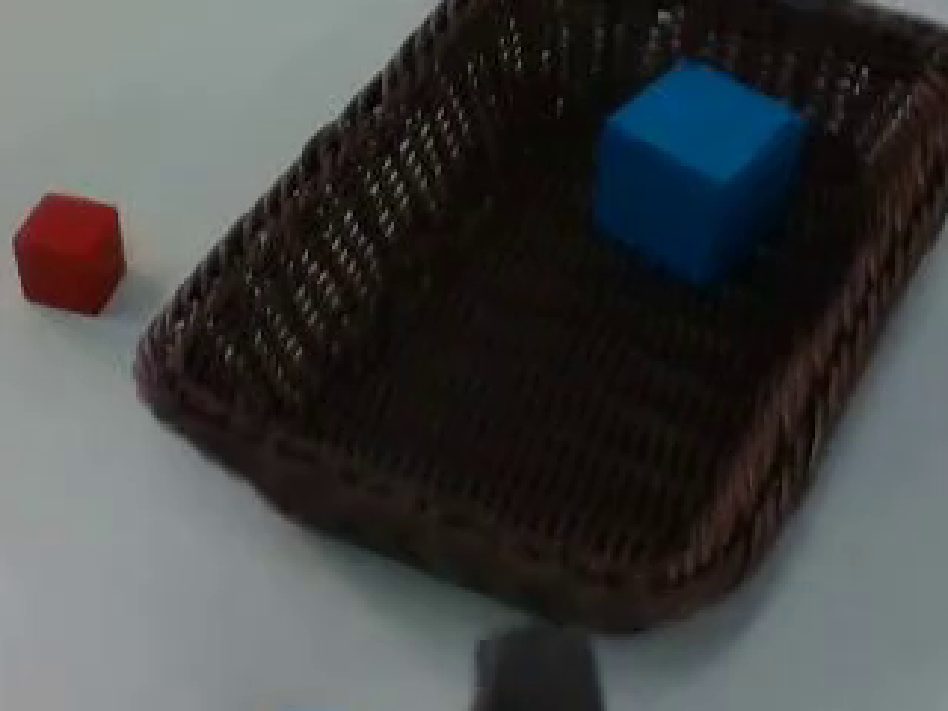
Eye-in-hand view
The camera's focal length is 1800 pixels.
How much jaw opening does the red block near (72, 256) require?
1.4 in or so.

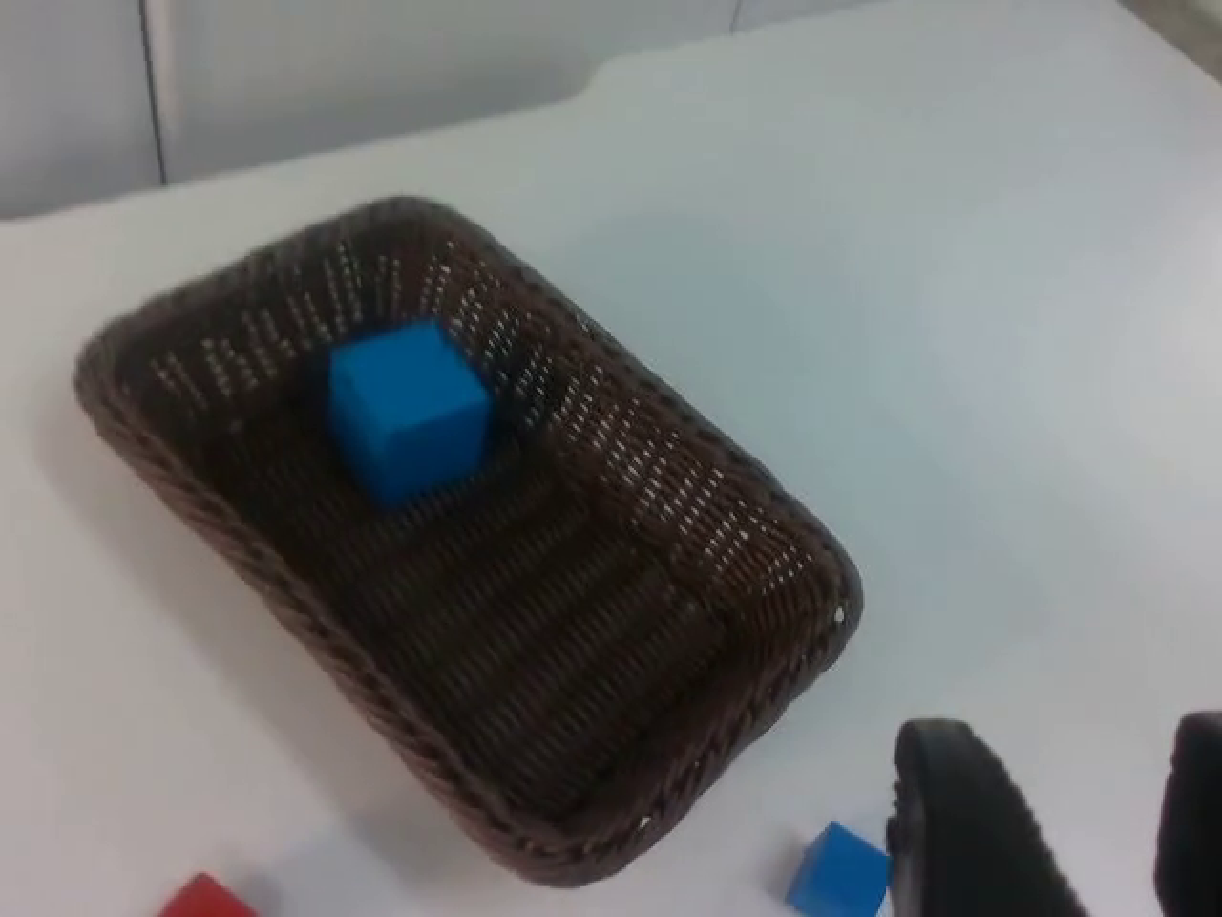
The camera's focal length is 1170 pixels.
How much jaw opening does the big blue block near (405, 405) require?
2.7 in or so.

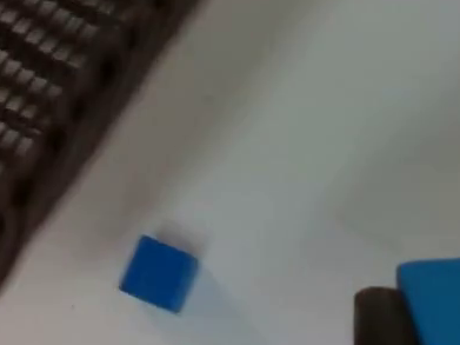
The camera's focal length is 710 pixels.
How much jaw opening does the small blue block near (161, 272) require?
1.3 in or so.

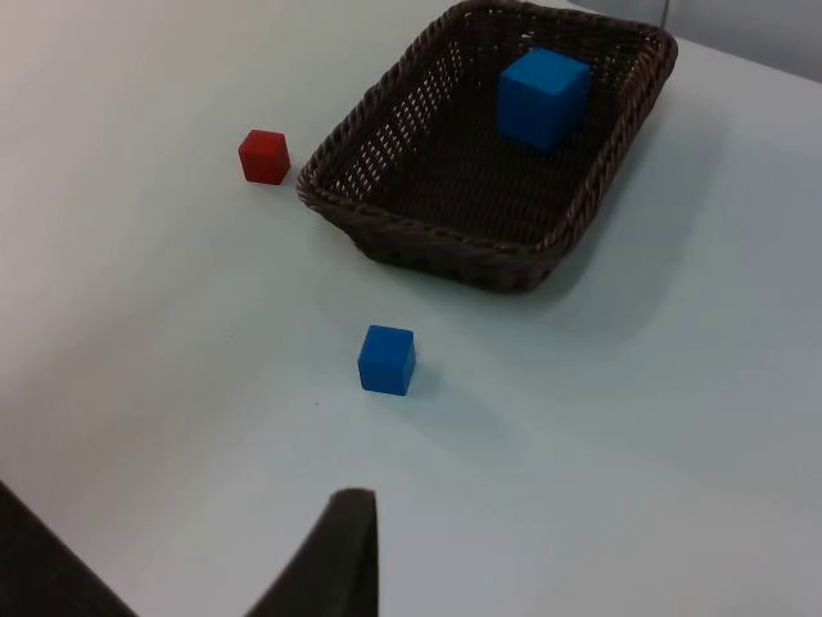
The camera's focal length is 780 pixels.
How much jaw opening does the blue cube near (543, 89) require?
2.9 in or so.

